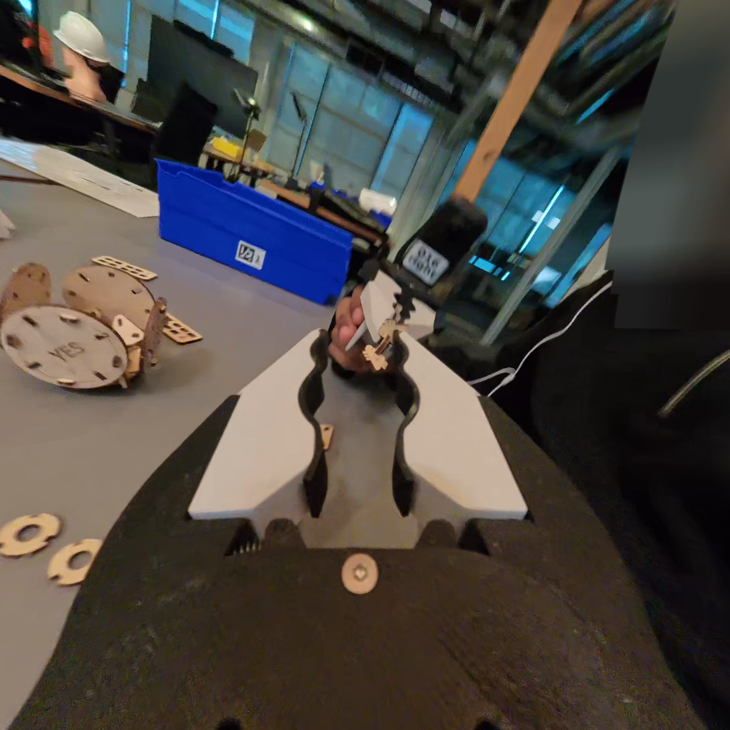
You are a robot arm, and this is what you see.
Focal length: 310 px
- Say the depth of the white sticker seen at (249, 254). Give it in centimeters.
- Roughly 47.1 cm.
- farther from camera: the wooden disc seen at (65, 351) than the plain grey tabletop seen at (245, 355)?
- No.
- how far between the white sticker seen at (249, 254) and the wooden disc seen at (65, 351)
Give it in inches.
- Roughly 13.5 in.
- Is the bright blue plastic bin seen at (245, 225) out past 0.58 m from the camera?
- No.
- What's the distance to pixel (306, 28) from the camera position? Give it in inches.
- Roughly 177.6 in.
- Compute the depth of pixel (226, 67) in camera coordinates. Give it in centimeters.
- Roughly 458.0 cm.
